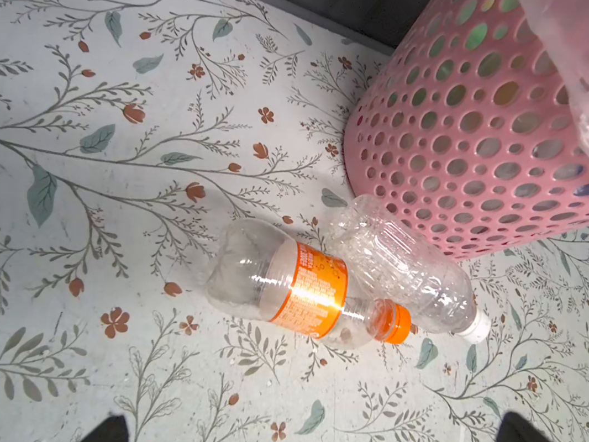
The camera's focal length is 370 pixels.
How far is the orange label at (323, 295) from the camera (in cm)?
25.1
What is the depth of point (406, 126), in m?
0.293
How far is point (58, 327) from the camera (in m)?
0.220
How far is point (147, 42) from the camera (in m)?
0.319
